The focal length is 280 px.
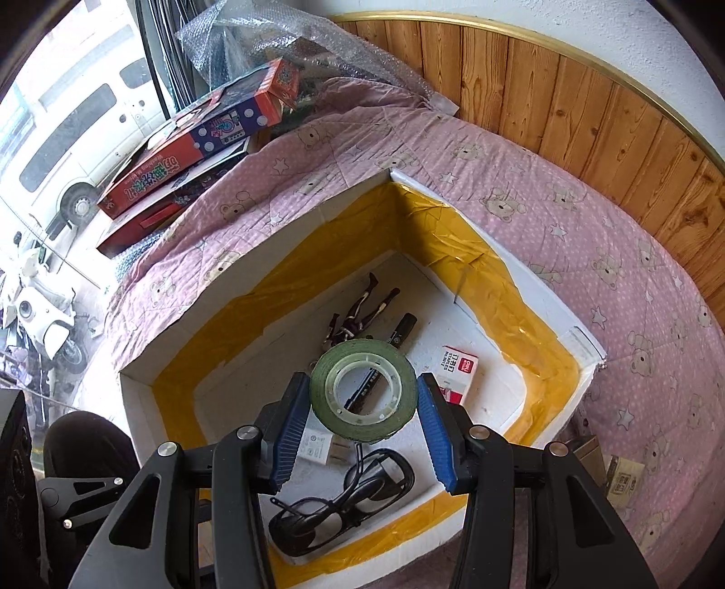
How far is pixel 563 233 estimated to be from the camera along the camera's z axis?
0.30m

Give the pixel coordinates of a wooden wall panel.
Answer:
[589, 104]

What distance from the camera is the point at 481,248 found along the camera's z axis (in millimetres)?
186

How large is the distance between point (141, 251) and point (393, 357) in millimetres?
532

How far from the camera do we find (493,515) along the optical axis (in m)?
0.04

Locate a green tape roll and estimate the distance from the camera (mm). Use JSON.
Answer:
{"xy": [363, 390], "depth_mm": 246}

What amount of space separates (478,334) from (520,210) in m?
0.20

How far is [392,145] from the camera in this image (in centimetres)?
41.7

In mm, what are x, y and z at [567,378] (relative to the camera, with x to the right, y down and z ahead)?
(150, 52, 158)

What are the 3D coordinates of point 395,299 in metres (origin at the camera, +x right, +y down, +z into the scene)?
(0.035, -0.008, 0.294)

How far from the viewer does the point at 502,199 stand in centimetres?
34.0

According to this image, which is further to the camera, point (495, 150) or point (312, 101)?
point (312, 101)

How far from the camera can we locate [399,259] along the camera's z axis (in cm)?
31.1

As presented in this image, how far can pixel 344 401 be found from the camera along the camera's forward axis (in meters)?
0.25

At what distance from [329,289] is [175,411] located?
209 mm

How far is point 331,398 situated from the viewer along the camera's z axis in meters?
0.12

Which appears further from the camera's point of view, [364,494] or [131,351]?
[131,351]

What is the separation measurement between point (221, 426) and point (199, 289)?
19.4cm

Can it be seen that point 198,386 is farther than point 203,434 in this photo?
Yes
